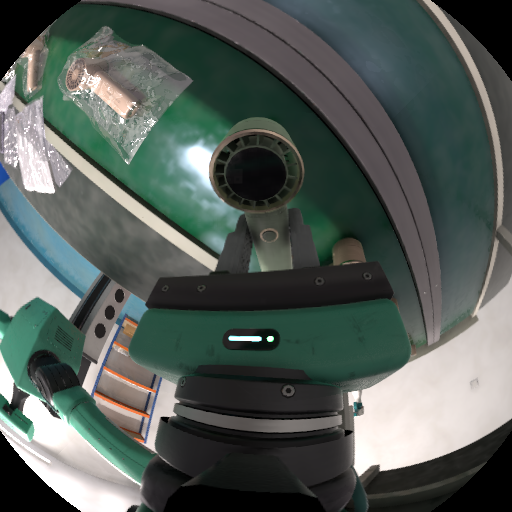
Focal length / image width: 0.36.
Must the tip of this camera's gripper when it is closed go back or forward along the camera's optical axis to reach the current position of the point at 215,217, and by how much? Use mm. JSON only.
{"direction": "forward", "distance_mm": 117}

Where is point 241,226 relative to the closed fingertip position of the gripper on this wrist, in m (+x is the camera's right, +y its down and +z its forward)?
(-0.024, 0.009, -0.020)

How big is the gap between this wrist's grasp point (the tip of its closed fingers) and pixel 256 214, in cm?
4.2

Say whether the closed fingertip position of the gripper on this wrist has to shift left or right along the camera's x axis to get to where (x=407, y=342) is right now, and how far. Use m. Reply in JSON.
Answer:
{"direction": "right", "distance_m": 0.036}

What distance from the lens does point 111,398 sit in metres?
1.602

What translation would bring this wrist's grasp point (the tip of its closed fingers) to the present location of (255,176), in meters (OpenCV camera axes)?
(-0.013, -0.012, -0.066)

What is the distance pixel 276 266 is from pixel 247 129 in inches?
4.54

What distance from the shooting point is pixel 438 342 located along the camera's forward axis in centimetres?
58.0

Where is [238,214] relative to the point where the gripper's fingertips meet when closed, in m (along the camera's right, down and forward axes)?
(-0.039, -0.031, 0.111)

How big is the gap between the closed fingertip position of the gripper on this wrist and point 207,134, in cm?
14.9

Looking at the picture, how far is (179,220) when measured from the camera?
28.6 cm

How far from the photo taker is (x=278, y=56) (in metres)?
0.118

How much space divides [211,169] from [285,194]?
1.86 inches

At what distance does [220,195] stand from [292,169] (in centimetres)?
5.0

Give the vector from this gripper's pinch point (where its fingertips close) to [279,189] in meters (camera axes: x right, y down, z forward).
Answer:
(0.001, -0.007, -0.060)

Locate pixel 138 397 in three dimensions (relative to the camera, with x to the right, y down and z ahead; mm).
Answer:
(-1864, 2245, 1935)

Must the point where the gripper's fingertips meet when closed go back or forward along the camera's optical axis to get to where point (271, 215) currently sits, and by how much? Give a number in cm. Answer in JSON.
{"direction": "back", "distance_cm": 3.9}

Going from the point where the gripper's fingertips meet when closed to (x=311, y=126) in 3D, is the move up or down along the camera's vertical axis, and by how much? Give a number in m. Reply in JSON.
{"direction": "up", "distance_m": 0.126}

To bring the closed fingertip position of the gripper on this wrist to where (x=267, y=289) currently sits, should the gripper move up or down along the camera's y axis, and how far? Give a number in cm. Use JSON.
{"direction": "down", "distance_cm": 4.4}

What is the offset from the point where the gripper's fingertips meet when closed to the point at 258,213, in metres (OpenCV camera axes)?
(-0.011, 0.003, -0.040)
